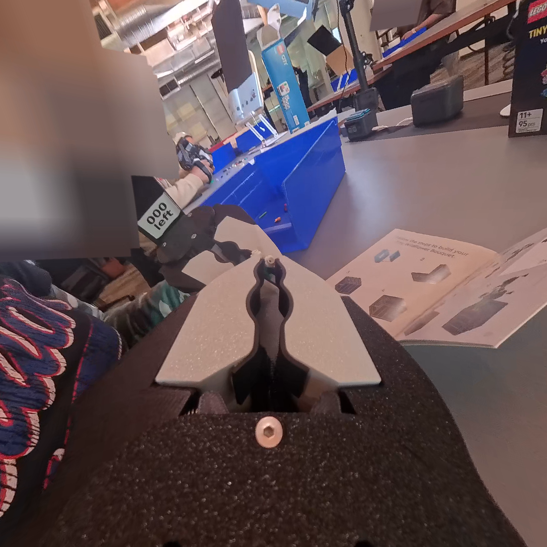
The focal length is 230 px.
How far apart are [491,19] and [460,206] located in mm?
2013

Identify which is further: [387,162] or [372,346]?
[387,162]

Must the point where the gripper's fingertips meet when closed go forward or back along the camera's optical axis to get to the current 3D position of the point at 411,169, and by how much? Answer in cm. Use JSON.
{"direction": "forward", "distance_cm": 21.6}

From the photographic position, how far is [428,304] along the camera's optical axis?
180mm

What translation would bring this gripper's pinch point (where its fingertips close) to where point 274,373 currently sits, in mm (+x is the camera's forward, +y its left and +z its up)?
(53, -3, -94)

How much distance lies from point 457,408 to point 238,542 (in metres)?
0.149

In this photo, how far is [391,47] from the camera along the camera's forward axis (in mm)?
2021

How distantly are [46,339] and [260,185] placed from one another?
481 mm

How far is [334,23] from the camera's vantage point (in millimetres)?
4990

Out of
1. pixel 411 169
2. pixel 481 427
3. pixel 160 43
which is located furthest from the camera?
pixel 160 43

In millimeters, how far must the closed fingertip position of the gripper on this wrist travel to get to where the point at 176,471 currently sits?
112

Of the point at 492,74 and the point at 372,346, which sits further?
the point at 492,74

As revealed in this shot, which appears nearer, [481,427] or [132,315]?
[481,427]

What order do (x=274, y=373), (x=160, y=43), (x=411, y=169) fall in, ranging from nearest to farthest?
(x=274, y=373)
(x=411, y=169)
(x=160, y=43)

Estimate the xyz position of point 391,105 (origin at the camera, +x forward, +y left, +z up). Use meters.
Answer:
(2.109, -1.088, 1.541)

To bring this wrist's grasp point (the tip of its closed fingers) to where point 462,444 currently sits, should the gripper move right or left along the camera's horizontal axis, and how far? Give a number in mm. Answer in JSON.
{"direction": "right", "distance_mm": 45}

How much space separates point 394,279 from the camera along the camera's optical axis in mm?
215

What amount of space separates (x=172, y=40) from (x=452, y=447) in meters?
6.822

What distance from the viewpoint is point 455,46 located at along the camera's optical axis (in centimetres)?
137.6

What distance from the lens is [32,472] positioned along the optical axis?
132 mm

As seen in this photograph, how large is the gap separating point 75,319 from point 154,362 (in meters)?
0.223

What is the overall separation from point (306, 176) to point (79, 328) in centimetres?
31.5

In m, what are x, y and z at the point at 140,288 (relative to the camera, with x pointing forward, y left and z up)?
(2.983, 1.735, -0.194)

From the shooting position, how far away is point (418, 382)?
64 mm

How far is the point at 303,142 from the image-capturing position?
484 millimetres

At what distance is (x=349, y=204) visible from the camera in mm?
372

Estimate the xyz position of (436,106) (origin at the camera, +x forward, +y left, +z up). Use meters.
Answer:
(0.430, -0.305, 0.312)
